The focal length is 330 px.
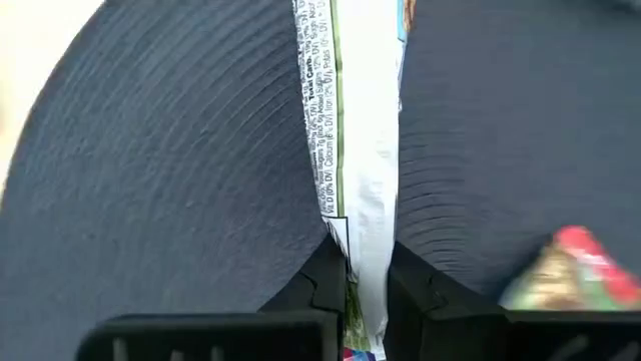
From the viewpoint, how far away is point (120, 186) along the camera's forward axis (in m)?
0.128

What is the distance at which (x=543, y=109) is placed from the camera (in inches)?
5.66

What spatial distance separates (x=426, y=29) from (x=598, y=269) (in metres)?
0.133

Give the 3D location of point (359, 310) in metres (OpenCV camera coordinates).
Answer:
(0.009, 0.033, 0.084)

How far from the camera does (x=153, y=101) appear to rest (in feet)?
0.409

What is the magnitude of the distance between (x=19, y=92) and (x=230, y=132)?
0.078 metres

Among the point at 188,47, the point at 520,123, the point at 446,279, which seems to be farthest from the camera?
the point at 520,123

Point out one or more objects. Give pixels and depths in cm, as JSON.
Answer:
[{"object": "blue-white bar", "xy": [362, 150], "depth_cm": 7.8}]

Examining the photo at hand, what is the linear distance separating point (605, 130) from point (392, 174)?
137mm

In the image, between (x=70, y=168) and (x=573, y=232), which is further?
(x=573, y=232)

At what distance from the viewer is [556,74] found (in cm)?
14.2

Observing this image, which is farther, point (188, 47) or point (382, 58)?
point (188, 47)

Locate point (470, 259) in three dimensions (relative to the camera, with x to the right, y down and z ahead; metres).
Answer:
(0.069, 0.035, 0.152)

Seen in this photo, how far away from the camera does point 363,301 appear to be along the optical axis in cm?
8.2

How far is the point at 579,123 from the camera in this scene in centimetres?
14.7

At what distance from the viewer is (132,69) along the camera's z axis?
0.122 metres

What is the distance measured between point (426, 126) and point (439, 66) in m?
0.025

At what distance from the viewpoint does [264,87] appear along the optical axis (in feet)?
0.421
